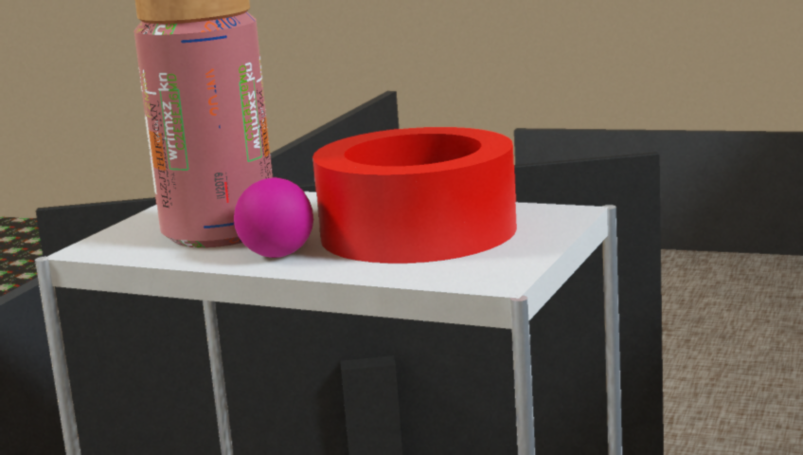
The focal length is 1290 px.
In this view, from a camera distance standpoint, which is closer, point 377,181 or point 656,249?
point 377,181

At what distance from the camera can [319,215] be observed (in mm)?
706

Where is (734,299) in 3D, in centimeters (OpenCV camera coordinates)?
(56.9, 12.2, 220.3)

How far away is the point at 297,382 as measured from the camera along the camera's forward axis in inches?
52.15

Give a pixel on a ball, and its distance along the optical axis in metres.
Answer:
(274, 217), 0.673 metres

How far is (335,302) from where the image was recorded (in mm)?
653

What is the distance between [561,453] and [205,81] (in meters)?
0.801

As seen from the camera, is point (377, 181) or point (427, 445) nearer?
point (377, 181)

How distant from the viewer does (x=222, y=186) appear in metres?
0.709

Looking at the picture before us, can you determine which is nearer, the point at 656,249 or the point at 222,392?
the point at 222,392

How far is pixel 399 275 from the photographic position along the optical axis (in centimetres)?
65.4

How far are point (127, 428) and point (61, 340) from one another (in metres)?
0.608

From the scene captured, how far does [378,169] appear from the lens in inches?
26.42

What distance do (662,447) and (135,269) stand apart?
32.64 inches

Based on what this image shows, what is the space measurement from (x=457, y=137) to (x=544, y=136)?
70.61 inches

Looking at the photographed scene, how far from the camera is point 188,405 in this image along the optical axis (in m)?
1.322

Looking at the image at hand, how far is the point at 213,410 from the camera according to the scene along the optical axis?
1.326 meters

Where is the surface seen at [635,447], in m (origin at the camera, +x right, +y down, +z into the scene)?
(0.251, 0.235, 1.378)
